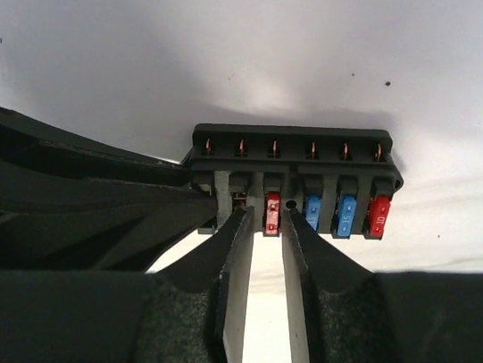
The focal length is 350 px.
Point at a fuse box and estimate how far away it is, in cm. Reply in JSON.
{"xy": [337, 174], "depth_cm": 15.3}
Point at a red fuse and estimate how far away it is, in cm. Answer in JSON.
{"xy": [379, 209], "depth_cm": 15.4}
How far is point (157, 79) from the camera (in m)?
0.16
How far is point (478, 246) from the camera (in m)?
0.21
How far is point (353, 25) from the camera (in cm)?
14.5
